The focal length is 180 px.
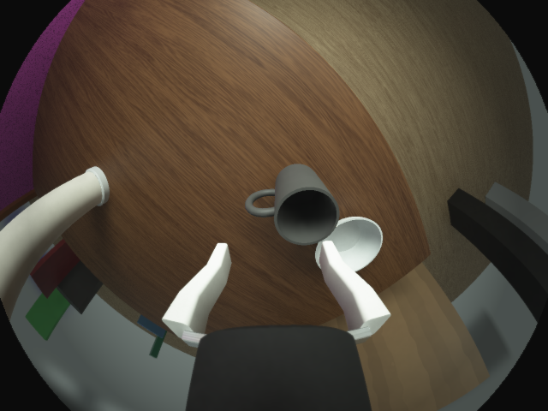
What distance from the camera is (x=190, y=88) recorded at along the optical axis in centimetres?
20.6

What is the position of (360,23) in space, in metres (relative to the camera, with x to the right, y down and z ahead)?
(0.551, -1.154, 0.617)

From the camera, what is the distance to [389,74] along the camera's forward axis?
76.2 centimetres

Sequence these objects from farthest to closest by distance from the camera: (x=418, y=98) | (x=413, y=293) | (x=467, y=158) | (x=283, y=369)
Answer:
(x=467, y=158) → (x=418, y=98) → (x=413, y=293) → (x=283, y=369)

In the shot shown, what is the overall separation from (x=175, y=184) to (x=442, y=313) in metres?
0.835

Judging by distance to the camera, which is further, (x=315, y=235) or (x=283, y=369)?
(x=315, y=235)

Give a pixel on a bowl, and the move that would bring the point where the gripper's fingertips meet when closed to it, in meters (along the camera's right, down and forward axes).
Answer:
(354,241), offset (0.152, 0.032, 0.181)

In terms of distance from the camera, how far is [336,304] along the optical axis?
40.6 cm

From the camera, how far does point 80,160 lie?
9.51 inches

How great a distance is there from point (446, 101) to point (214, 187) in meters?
1.719

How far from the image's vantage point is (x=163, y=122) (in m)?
0.226

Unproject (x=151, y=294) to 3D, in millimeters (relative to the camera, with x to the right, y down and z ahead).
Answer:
(-384, 281, 425)

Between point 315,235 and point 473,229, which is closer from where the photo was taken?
point 315,235

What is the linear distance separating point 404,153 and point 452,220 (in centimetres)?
103.7

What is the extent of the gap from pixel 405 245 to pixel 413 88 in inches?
47.25

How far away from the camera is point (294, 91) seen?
0.691ft

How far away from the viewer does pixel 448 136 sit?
0.885m

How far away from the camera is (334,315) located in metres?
0.433

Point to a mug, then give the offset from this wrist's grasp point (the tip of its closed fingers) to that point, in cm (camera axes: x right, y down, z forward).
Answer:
[300, 208], offset (4.0, -3.2, 13.7)
